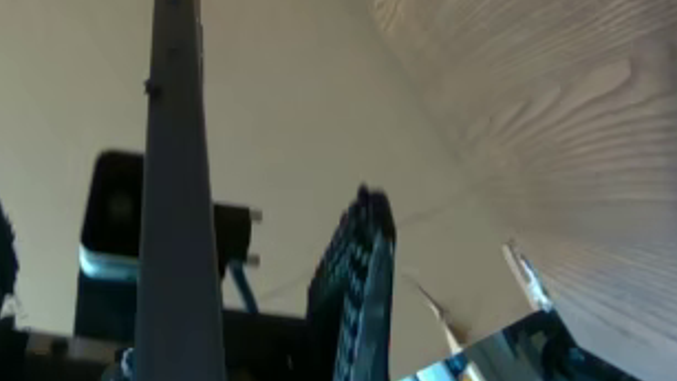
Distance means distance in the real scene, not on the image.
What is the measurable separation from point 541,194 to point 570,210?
41 millimetres

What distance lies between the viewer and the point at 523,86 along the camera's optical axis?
510mm

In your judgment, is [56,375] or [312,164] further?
[312,164]

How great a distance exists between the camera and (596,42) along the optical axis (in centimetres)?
38.7

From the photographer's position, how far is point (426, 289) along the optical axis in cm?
85.5

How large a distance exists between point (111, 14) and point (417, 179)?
1.402 ft

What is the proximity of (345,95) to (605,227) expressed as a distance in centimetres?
38.2

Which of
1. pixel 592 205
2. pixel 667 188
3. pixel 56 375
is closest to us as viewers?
pixel 56 375

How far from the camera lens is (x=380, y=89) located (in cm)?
84.3

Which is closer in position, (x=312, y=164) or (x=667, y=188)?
(x=667, y=188)

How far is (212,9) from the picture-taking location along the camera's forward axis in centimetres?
86.1

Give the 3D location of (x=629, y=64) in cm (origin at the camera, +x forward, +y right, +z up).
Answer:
(37.2, 13.7, 6.1)

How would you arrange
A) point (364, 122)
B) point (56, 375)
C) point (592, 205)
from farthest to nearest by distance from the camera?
point (364, 122), point (592, 205), point (56, 375)

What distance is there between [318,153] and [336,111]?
0.176 feet

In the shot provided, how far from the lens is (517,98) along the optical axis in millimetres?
534

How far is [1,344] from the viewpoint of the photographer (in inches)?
7.42

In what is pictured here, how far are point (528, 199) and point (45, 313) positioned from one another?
0.57 meters

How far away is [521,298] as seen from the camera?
85.6cm

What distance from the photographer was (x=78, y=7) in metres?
0.86

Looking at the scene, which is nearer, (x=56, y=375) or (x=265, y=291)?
(x=56, y=375)

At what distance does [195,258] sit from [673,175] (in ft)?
1.22

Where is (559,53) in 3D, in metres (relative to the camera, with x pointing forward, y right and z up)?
(0.432, 0.122, 0.079)

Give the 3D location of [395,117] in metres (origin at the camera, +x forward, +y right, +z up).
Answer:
(0.842, 0.062, 0.084)
